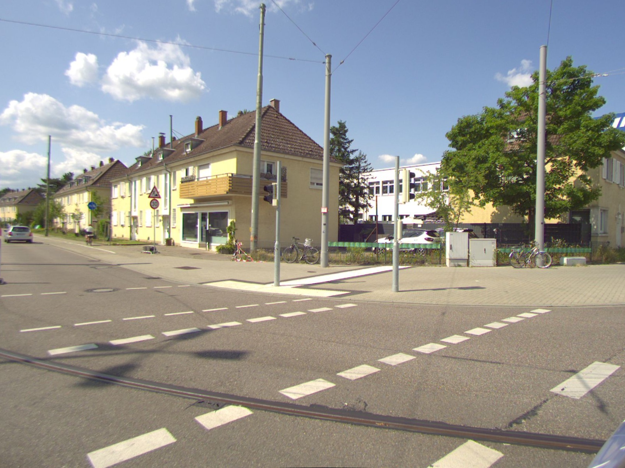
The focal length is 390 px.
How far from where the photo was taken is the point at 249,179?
75.5ft

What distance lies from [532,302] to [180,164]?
26.8 metres

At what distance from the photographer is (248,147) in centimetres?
2361

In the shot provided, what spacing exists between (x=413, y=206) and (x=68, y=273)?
48.0 m

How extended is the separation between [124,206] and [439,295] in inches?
1517

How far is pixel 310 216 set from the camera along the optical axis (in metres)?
27.6

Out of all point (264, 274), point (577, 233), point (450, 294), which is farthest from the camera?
point (577, 233)

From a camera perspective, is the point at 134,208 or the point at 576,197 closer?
the point at 576,197

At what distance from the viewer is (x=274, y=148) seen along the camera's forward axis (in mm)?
25519

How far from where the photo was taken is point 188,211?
2874 cm

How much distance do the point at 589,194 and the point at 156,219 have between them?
30989 mm

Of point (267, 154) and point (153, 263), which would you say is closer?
point (153, 263)

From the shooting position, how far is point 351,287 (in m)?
10.7

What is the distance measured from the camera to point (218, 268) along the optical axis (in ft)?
50.9

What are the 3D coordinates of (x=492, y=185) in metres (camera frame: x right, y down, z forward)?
(8.41, -2.17, 17.78)

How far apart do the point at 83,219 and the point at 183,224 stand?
32747mm

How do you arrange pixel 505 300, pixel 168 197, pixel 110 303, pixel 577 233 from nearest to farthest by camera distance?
pixel 110 303 < pixel 505 300 < pixel 577 233 < pixel 168 197

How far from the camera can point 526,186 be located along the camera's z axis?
1716 cm

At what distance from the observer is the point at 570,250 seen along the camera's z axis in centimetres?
1659

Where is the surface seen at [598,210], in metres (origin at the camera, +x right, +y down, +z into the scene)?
(15.19, -1.21, 20.07)

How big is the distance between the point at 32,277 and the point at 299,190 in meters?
17.1

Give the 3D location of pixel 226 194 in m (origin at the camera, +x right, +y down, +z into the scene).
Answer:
(-5.10, -2.26, 23.12)

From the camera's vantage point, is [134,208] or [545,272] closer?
[545,272]
